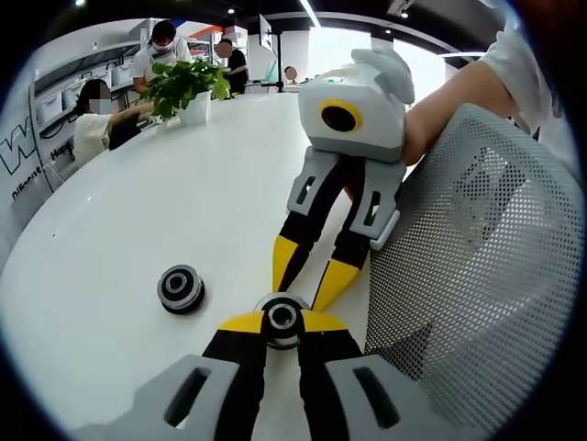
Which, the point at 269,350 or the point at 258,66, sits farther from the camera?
the point at 258,66

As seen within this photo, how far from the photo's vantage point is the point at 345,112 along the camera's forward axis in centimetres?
10.1

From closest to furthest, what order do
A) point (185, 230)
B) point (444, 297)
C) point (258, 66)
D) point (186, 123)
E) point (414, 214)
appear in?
point (444, 297), point (414, 214), point (185, 230), point (186, 123), point (258, 66)

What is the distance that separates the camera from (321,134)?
0.132 meters

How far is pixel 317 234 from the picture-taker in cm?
16.5

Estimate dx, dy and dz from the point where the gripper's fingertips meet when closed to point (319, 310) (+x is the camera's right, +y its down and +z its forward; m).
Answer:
(0.017, 0.004, 0.012)

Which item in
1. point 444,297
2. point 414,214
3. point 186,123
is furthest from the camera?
point 186,123

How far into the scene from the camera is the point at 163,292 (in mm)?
127

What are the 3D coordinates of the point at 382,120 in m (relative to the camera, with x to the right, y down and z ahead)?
(0.056, -0.063, 0.097)

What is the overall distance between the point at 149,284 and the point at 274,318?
13.2 centimetres

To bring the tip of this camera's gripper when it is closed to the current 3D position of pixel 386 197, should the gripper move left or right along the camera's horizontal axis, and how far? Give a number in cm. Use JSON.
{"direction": "right", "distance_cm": 6.4}

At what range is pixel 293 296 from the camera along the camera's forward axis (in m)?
0.135

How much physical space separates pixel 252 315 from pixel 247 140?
1.382ft

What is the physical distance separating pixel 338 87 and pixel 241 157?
29.1 centimetres

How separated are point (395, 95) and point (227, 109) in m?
0.965

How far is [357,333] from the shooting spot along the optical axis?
12.8cm

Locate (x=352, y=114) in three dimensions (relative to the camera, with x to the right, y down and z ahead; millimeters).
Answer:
(37, -66, 100)

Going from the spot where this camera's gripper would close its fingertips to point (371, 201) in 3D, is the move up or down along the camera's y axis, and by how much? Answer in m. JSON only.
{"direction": "up", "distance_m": 0.074}

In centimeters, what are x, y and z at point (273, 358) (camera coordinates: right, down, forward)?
(-1.2, 9.6, 11.4)

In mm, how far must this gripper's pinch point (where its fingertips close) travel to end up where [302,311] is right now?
8

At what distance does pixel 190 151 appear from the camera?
39.8 cm

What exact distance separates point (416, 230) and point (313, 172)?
120mm

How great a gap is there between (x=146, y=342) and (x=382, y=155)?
0.241 metres

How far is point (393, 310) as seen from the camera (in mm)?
143

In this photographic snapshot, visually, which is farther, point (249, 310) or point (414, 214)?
point (414, 214)

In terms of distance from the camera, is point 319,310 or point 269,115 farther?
point 269,115

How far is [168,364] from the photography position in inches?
3.86
